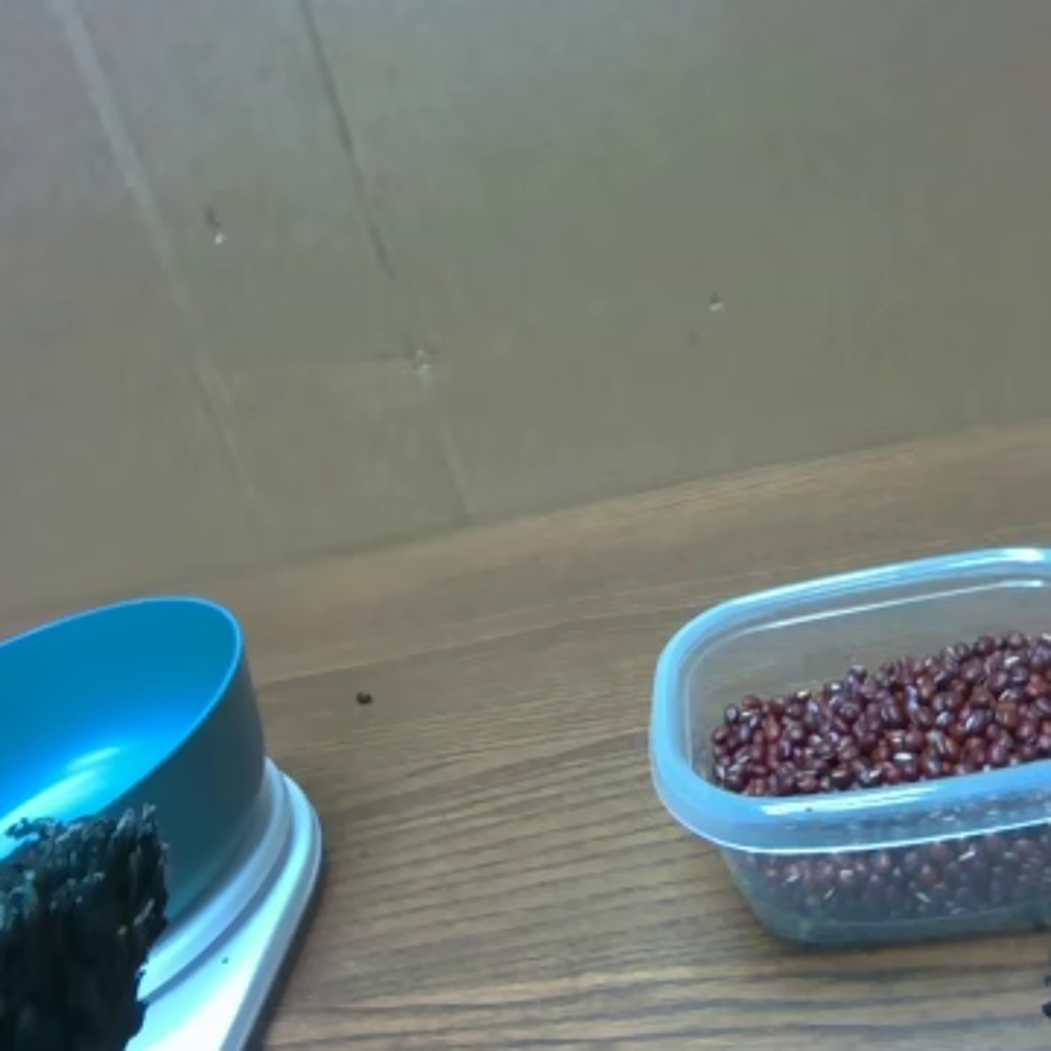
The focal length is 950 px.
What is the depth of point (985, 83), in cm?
51.9
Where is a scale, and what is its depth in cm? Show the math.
Location: (220, 950)
Opposite edges: (194, 902), (293, 945)
Size in the image = sqrt((293 - 194)**2 + (945 - 902)**2) = 108 px
Actual size ~ 3.8 cm
Distance = focal length * actual size / size in the image = 950 * 3.8 / 108 = 33.4 cm
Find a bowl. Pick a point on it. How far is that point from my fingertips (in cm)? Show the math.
Where the fingertips would meet: at (623, 869), depth ~ 9.5 cm
Bowl: at (921, 859), depth ~ 25.4 cm
Forward = object depth - fingertip depth = 25.4 - 9.5 = 15.9 cm
Right of the fingertips ~ 8.0 cm
Down from the fingertips ~ 5.6 cm
Distance = sqrt(forward**2 + right**2 + down**2) = sqrt(15.9**2 + 8.0**2 + 5.6**2) = 18.7 cm
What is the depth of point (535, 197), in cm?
55.8
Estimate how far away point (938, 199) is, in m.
0.547
